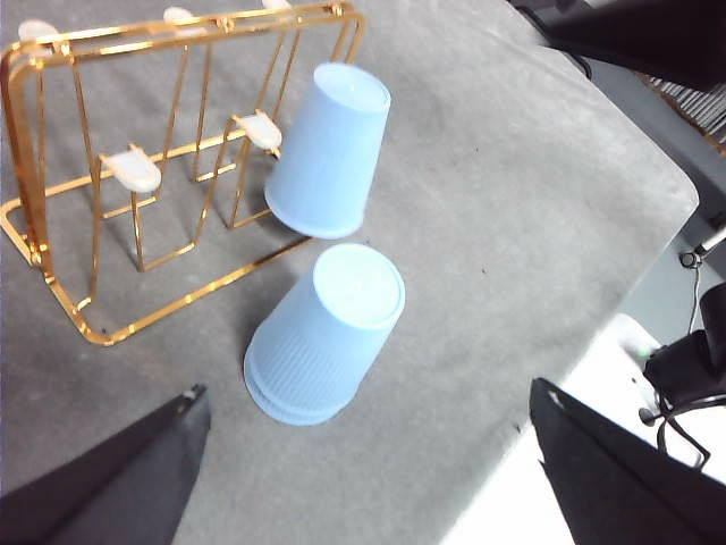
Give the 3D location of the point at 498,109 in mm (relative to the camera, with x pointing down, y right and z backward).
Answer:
(-224, 174, -708)

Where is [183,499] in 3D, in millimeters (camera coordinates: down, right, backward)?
(47, -40, -109)

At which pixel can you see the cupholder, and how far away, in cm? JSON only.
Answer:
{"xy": [45, 243], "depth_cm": 31.9}

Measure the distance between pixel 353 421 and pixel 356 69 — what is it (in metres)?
0.256

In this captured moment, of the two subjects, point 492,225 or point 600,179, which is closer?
point 492,225

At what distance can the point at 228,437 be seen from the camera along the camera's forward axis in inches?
13.49

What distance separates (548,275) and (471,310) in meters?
0.126

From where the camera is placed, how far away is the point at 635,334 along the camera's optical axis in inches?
22.30

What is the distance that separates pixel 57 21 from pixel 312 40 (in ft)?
0.876

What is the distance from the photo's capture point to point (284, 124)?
1.717 feet

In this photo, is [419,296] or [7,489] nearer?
[7,489]

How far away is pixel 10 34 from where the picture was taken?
0.445 metres

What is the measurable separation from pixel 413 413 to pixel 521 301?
0.614ft

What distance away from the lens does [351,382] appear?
32.7cm

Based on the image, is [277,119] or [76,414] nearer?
[76,414]

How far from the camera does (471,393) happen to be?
0.440 meters

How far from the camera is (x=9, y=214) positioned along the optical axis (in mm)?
363

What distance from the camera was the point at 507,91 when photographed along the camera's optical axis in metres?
0.746
